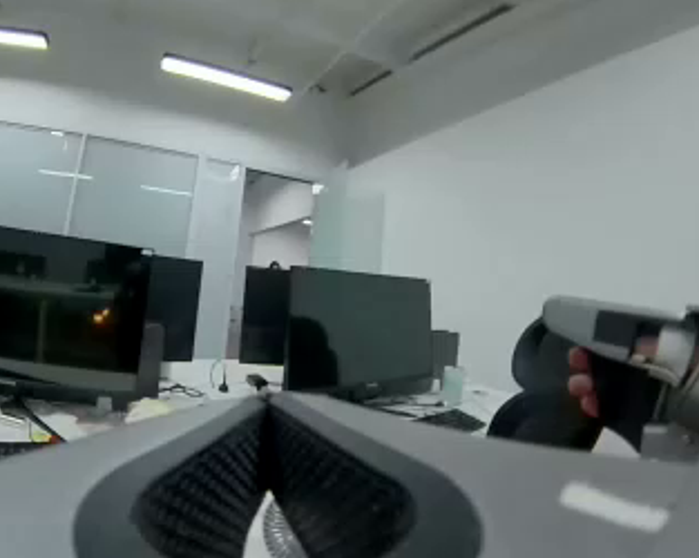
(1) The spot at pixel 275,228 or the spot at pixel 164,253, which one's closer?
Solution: The spot at pixel 164,253.
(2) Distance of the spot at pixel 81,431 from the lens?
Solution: Approximately 1.9 feet.
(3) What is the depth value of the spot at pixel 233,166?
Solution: Approximately 10.3 feet.
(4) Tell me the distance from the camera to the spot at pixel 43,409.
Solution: Approximately 1.9 feet.
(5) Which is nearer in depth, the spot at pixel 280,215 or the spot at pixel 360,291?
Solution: The spot at pixel 360,291.
